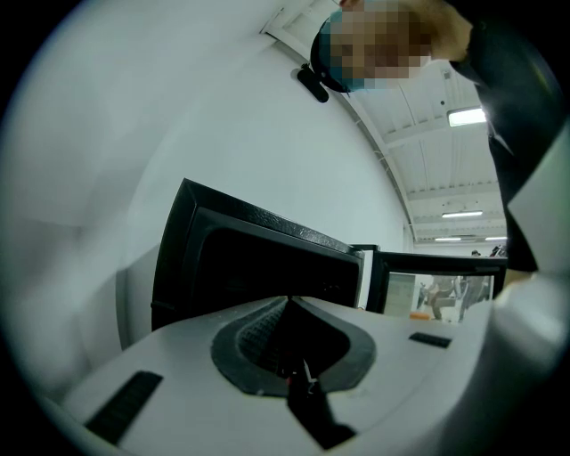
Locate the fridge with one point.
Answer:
(258,267)

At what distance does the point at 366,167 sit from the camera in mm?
1387

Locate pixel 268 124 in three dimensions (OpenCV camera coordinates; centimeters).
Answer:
(-8.6, -50.7, 56.2)

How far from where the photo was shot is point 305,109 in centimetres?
74.6

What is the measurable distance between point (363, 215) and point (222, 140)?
51.19 inches

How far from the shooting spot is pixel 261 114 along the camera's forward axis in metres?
0.54

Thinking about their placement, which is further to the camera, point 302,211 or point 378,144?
point 378,144

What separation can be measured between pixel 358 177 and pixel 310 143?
0.72 metres

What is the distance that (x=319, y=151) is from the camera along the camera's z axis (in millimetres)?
804

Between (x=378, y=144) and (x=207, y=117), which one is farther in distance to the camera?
(x=378, y=144)

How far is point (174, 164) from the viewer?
0.33 meters

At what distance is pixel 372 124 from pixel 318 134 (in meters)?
1.46

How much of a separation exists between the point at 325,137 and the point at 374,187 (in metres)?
1.06

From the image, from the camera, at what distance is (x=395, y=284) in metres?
0.26

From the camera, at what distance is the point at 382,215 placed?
167.4cm

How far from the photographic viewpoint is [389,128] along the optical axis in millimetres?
1537

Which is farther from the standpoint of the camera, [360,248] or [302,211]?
[302,211]

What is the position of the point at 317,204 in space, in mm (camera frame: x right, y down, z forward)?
(184, -135, 766)
